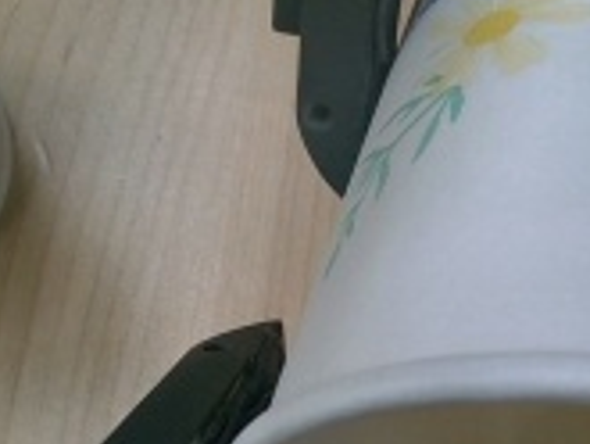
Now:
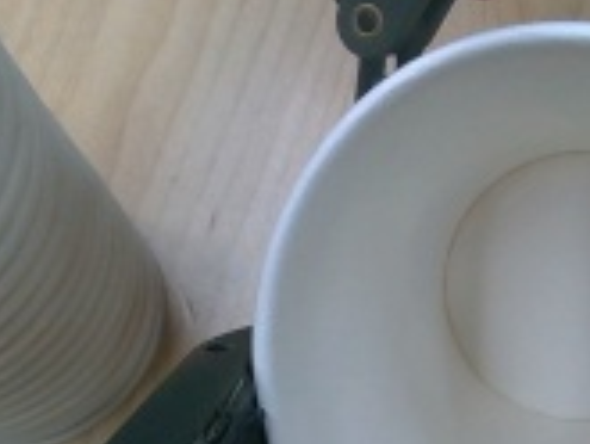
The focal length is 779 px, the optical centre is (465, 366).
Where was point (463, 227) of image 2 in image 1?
hidden
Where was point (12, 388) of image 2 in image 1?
out of view
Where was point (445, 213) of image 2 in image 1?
out of view
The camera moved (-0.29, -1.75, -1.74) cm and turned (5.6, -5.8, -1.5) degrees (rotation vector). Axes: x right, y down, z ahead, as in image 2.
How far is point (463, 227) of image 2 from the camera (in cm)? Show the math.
In image 1: hidden, so can't triangulate
Depth ~ 12.9 cm
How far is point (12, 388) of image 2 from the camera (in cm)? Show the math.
In image 1: out of view, so can't triangulate
Depth ~ 15.9 cm
